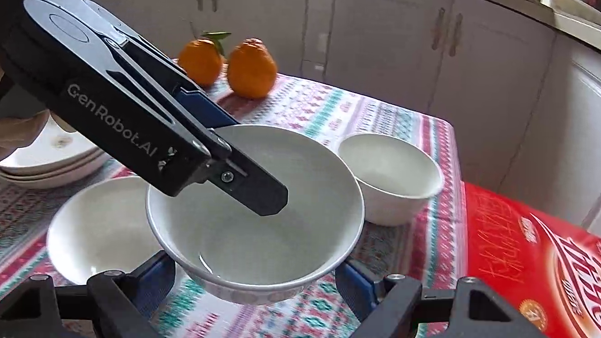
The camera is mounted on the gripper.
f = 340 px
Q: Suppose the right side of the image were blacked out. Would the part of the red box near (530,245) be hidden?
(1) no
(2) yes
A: 2
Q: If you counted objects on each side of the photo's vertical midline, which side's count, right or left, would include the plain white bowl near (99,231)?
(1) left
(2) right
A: 1
